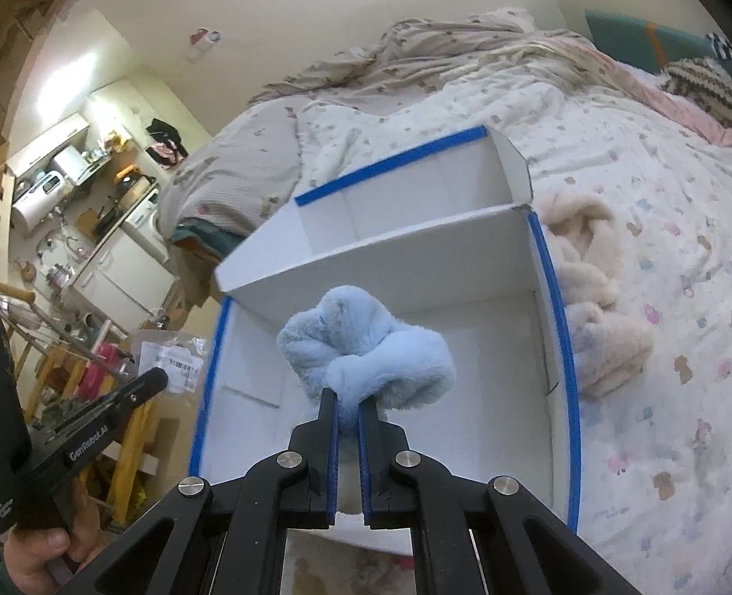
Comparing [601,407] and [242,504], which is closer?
[242,504]

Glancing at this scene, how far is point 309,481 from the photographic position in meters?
0.07

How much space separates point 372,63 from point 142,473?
2.31m

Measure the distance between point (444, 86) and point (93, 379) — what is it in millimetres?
2291

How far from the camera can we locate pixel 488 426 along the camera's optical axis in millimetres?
258

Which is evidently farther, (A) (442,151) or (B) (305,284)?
(A) (442,151)

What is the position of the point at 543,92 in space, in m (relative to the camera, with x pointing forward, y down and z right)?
(0.610, -0.554, 0.478)

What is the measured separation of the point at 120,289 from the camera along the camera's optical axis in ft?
6.60

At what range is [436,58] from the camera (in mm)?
1001

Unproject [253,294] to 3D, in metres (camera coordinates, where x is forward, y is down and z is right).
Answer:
(0.348, -0.005, -0.130)

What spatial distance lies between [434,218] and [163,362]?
1.292ft

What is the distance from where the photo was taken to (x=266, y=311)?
0.39 meters

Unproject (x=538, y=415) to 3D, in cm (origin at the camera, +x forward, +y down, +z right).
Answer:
(23.9, 10.2, 15.7)

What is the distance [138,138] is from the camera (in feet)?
7.44

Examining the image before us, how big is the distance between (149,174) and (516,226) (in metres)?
3.44

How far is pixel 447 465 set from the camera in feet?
0.84

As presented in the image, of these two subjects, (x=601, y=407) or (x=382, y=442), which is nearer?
(x=382, y=442)

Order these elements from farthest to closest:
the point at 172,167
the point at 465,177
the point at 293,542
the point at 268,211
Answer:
the point at 172,167 → the point at 268,211 → the point at 465,177 → the point at 293,542

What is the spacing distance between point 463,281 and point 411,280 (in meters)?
0.05

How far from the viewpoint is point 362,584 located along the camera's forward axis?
0.21 meters

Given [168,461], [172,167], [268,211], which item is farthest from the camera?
[172,167]

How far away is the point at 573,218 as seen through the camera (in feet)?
1.06

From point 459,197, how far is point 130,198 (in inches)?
124.15
